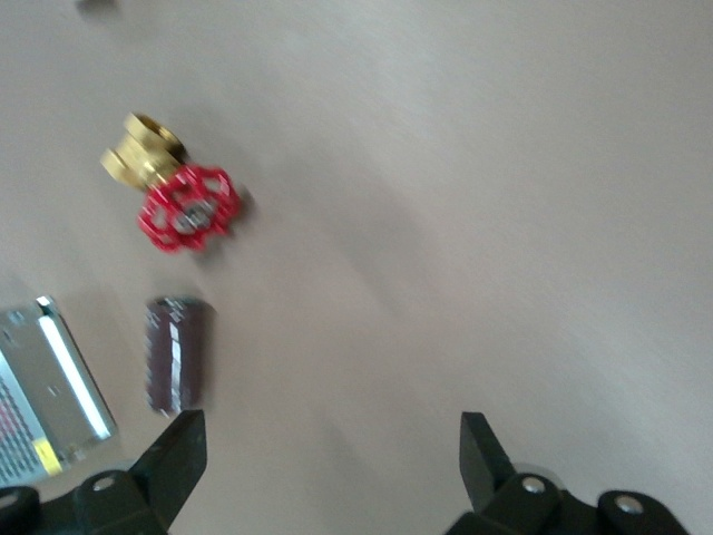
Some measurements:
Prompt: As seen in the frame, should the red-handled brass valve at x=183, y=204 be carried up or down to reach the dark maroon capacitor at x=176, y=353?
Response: Down.

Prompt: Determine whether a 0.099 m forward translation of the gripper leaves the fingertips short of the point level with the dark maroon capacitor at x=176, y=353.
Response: No.

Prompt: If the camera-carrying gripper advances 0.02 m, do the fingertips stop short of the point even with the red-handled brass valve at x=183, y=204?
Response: Yes.

